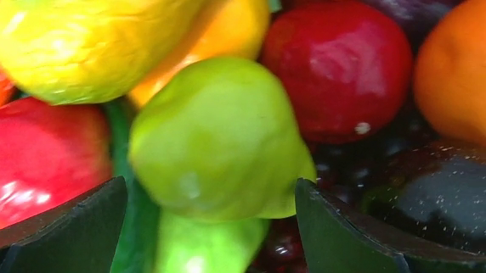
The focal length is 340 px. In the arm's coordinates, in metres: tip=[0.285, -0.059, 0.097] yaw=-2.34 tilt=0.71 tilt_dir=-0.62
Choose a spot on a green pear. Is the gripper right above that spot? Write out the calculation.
Green pear: at (214, 139)
Going straight down, the gripper lands at: (208, 187)
Gap right in the picture ≈ 0.007 m
Gap up in the picture ≈ 0.026 m
Picture right, in the arm's axes = (cos(yaw), sin(yaw)) = (cos(-2.34), sin(-2.34)) = (-0.696, -0.718)
Picture up, in the arm's axes = (-sin(yaw), cos(yaw)) = (0.718, -0.696)
Move = gap right · picture right + gap up · picture up = 0.007 · (-0.696, -0.718) + 0.026 · (0.718, -0.696) = (0.014, -0.023) m
New position = tip + move = (0.285, -0.059) + (0.014, -0.023) = (0.299, -0.082) m
Length of the move = √(0.014² + (-0.023)²) = 0.027 m
Lined up (within 0.02 m)? 0.027 ≥ 0.02, so no
